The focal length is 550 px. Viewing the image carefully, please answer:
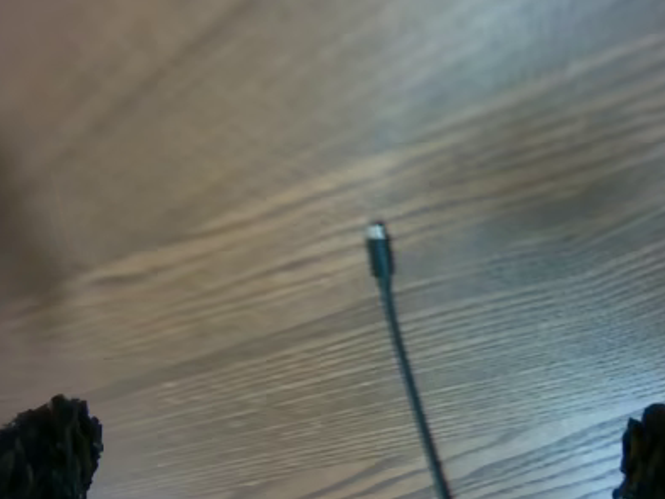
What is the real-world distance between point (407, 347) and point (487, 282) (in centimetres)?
5.6

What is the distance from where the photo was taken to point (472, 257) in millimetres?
269

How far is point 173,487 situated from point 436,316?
0.224m

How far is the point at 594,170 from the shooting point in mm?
240

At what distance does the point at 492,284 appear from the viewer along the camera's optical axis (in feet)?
0.884

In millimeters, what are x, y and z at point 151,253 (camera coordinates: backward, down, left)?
(-334, 2, 106)

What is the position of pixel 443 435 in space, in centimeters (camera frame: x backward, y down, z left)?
(-30.1, 10.1, -6.1)

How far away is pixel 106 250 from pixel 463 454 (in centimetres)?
24.2

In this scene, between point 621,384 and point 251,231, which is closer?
point 621,384

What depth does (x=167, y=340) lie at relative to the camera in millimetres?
348

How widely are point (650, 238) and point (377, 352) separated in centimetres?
14.7

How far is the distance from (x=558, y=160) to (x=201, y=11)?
19.4 cm

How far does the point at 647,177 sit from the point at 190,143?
23.0cm

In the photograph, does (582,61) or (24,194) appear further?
(24,194)

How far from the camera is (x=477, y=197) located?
0.856 feet

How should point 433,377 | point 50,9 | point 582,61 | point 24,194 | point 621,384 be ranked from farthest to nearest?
1. point 24,194
2. point 50,9
3. point 433,377
4. point 621,384
5. point 582,61

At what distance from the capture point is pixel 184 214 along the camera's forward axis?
1.048 feet

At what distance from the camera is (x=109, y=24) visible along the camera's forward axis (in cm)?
30.4

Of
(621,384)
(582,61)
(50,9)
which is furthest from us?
(50,9)

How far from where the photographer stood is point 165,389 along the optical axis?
0.359 metres

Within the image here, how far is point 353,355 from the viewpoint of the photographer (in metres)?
0.307

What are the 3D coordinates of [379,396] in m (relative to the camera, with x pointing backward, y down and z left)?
(-0.308, 0.081, -0.027)

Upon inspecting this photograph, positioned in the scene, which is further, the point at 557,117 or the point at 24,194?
the point at 24,194
